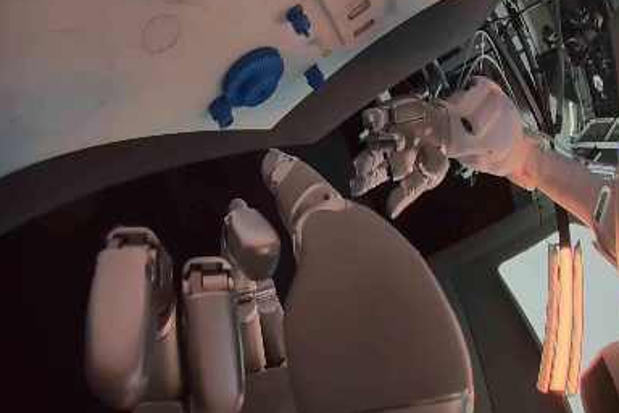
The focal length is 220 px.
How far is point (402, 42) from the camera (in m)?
0.291
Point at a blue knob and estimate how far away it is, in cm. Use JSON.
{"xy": [297, 16], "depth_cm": 13.2}
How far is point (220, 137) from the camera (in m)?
0.288
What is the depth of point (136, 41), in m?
0.079
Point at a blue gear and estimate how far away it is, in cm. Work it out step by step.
Location: (253, 78)
Opposite edges: (228, 103), (277, 54)
Size in the image = sqrt((277 - 228)^2 + (103 - 54)^2) = 69 px
Real size: about 5.6 cm
Distance = focal length * real size / size in the image = 220 * 5.6 / 69 = 17.9 cm
